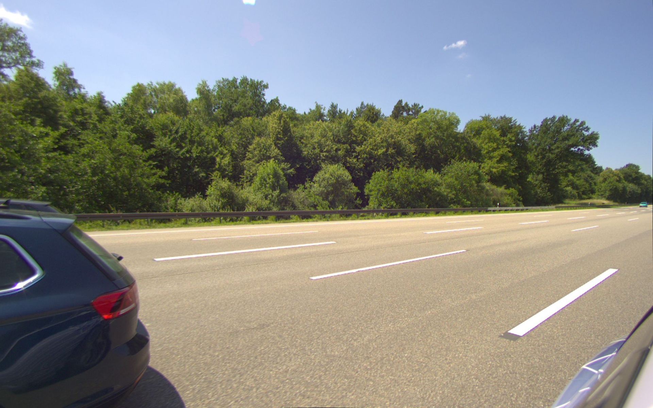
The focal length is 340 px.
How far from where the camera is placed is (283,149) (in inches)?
1665

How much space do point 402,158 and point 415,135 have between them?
10197 millimetres

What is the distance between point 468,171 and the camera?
4782 centimetres

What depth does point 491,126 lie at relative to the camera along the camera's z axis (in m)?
76.8

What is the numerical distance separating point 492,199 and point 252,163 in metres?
38.0

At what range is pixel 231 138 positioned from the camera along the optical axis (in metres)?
43.5

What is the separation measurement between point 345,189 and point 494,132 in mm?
48953

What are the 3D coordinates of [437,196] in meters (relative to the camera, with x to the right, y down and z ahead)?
(15.69, -0.52, 45.75)

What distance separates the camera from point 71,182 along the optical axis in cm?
1970

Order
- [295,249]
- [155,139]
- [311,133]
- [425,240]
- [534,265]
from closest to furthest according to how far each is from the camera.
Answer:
[534,265]
[295,249]
[425,240]
[155,139]
[311,133]

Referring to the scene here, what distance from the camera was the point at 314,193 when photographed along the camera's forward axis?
32.4 meters

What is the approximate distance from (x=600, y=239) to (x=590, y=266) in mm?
7570

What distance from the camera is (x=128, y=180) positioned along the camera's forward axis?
71.4 ft

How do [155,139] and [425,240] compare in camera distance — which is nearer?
[425,240]

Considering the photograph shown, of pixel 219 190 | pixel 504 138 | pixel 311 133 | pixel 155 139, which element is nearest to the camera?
pixel 219 190

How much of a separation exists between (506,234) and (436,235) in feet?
11.3

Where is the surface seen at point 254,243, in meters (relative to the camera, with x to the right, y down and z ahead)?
(-2.31, 1.43, 11.59)

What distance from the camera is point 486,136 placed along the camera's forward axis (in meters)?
70.3

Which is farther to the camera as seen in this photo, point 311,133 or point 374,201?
point 311,133

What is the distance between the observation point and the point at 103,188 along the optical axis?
21260 mm

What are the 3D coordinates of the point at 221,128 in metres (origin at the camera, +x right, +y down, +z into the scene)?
(-12.15, -8.41, 40.84)

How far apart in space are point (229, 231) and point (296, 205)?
46.9 feet

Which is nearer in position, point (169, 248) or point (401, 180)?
point (169, 248)
